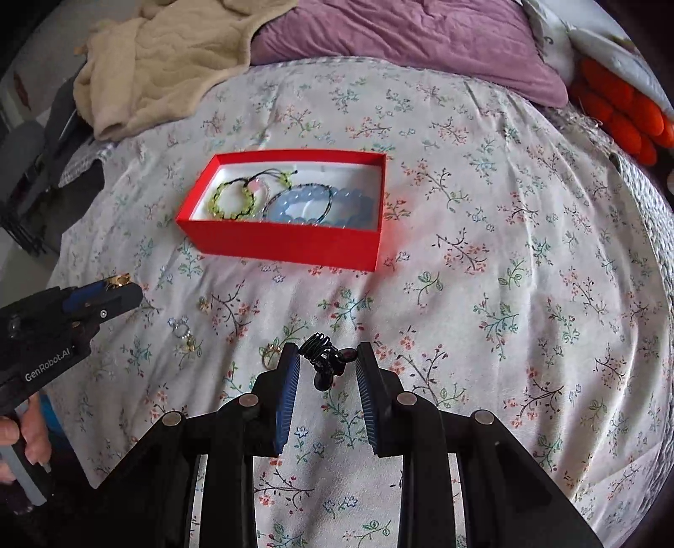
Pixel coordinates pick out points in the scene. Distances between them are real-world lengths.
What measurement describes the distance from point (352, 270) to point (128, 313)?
24.4 centimetres

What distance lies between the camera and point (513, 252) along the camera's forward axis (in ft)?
0.677

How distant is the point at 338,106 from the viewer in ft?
1.040

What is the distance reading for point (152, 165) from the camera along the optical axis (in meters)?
0.384

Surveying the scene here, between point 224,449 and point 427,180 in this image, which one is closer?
point 224,449

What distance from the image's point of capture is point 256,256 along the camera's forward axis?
0.776 ft

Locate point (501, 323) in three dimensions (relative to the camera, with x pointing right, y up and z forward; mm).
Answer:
(144, -32, 181)

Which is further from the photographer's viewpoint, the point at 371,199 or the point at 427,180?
the point at 427,180

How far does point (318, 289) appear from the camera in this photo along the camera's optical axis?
0.217 metres

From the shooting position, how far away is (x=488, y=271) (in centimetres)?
20.3

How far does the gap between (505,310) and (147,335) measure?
1.092ft

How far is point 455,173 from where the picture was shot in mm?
256

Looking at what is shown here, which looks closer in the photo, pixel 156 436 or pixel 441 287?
pixel 156 436

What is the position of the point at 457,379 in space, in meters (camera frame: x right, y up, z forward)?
(0.096, -0.071, 0.168)

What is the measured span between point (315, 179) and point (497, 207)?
199mm

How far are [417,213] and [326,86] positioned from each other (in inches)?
10.87

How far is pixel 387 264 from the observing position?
8.67 inches

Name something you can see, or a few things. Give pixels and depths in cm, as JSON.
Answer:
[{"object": "little black hair clip", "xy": [324, 363], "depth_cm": 11.5}]
